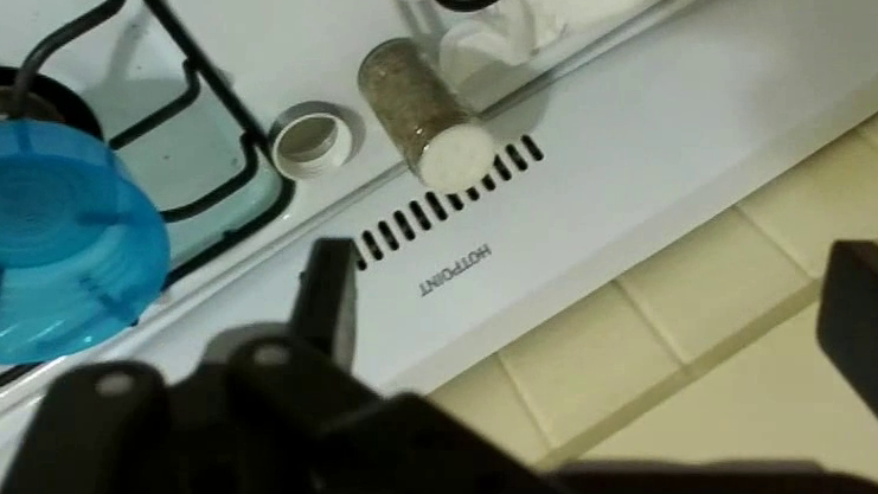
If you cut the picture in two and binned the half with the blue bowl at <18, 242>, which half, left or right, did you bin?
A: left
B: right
A
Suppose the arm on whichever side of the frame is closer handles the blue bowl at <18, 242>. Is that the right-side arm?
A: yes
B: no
B
